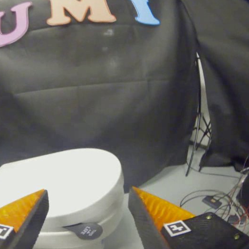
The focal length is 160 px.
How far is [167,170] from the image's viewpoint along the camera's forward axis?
3.692 feet

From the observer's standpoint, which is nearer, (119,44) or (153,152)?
(119,44)

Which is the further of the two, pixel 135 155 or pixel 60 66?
pixel 135 155

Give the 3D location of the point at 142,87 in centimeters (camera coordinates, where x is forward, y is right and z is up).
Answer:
(77.6, 9.6, 21.4)

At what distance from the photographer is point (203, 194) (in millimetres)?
779

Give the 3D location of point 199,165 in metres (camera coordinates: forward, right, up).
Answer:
(1.103, 0.617, -0.353)

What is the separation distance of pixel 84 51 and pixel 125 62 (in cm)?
21.6

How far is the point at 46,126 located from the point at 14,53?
493mm

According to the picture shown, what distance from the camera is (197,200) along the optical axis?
736 millimetres

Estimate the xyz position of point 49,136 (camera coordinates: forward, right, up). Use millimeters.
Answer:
(710, -370, -68)

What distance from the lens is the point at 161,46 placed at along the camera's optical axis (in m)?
0.76

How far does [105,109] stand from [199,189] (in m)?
0.81

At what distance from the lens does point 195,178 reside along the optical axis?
963 mm

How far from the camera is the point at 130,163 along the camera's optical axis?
870mm

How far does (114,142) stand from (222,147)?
2.680 ft

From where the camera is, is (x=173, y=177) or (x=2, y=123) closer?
(x=2, y=123)

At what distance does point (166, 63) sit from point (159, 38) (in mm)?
177

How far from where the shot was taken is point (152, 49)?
758mm

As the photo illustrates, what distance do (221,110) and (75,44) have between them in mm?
977

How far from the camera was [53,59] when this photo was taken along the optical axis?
64.6cm

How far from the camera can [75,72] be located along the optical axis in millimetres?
690
